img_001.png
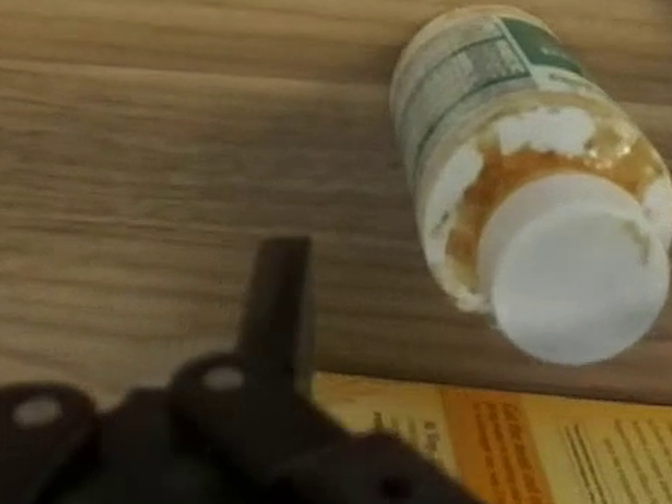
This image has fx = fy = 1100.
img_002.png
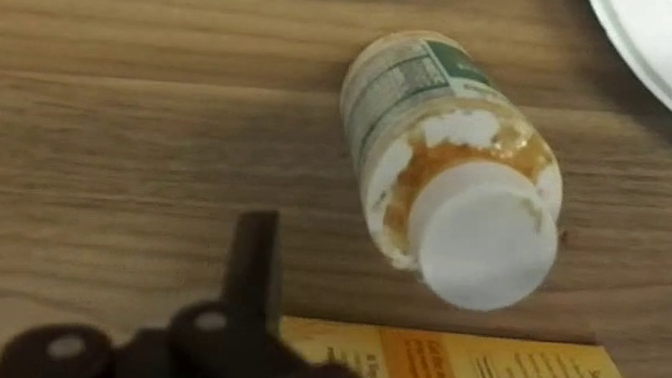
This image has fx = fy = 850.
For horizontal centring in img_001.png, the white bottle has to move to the left.
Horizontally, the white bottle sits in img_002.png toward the right.
